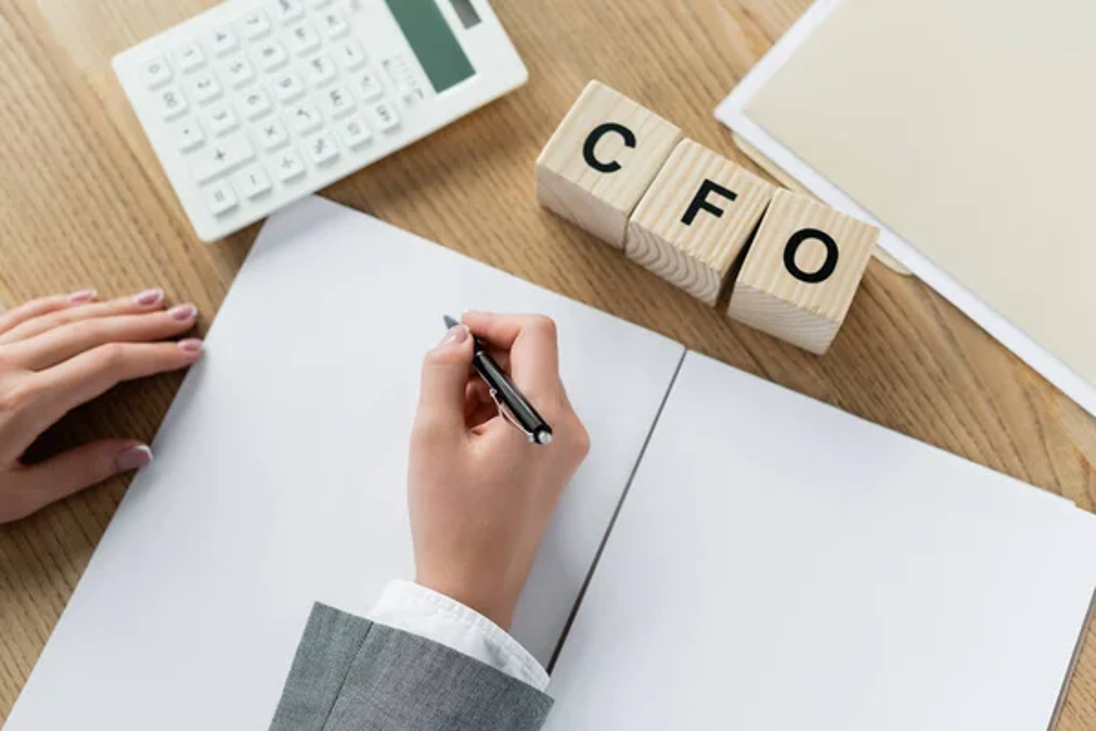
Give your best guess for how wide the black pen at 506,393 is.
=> 1.2 cm.
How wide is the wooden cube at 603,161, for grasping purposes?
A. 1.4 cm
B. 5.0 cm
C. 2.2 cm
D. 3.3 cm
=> B.
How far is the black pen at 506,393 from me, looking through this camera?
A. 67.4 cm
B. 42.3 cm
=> A.
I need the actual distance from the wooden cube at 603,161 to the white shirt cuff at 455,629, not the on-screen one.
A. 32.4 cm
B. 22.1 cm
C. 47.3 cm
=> B.
